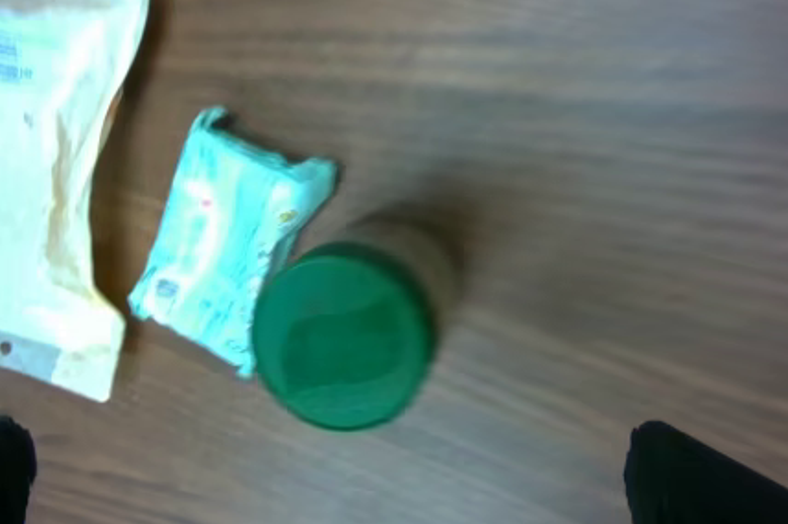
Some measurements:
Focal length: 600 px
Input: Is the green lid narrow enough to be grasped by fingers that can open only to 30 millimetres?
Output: No.
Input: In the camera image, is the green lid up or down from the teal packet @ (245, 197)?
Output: Down.
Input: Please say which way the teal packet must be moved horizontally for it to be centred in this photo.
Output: Right.
